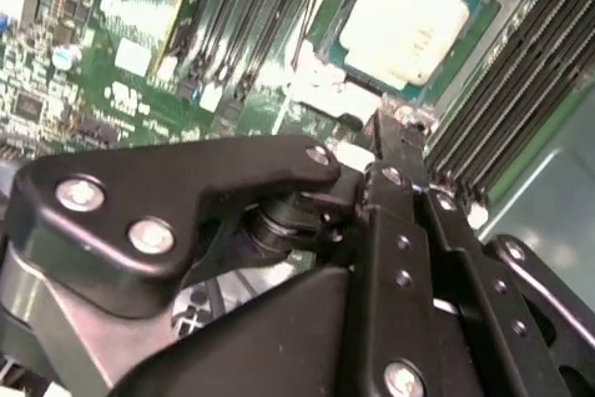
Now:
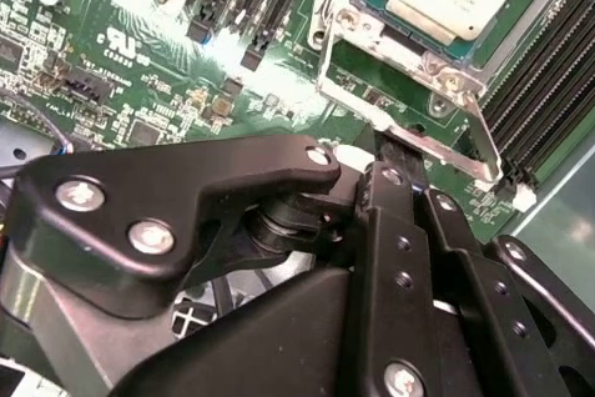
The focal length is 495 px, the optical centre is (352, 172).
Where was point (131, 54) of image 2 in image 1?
[134, 104]
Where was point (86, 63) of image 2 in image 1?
[96, 112]
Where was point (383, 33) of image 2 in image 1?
[346, 80]
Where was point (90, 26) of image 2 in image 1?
[98, 83]
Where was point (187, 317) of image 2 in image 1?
[192, 323]
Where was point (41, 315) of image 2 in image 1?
on the gripper
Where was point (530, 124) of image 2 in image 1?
[481, 151]
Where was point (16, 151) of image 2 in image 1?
hidden
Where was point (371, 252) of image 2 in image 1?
on the gripper
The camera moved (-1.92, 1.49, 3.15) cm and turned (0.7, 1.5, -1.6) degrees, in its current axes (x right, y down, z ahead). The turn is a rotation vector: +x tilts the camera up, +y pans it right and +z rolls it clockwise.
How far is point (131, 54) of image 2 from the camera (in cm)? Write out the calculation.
Same point in image 1: (134, 104)
Lens distortion: small
Corrected for the turn = (134, 104) rotated by (-0.7, -1.5, 1.6) degrees = (121, 103)
Parallax in y = 103 - 54 = 49 px
Pixels from centre = 103 - 172 = -69 px
Depth = (focal length × move down - pixels from centre × move ahead) / parallax = (495 × 1.49 - (-69) × 3.15) / 49 = (737.55 - (-217.35)) / 49 = 954.9 / 49 = 19.5 cm
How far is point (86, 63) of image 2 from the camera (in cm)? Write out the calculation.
Same point in image 1: (96, 112)
Lens distortion: small
Corrected for the turn = (96, 112) rotated by (-0.7, -1.5, 1.6) degrees = (81, 110)
Parallax in y = 110 - 63 = 47 px
Pixels from centre = 110 - 172 = -62 px
Depth = (focal length × move down - pixels from centre × move ahead) / parallax = (495 × 1.49 - (-62) × 3.15) / 47 = (737.55 - (-195.3)) / 47 = 932.85 / 47 = 19.8 cm
